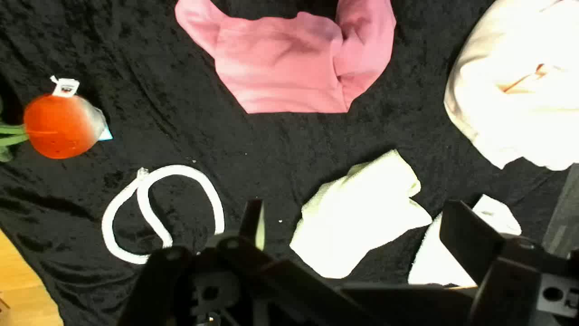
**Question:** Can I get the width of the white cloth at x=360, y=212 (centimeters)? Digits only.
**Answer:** 21.7

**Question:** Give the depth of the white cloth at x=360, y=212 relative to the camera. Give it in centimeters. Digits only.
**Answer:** 49.2

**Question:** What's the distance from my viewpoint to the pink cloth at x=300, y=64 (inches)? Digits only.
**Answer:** 13.1

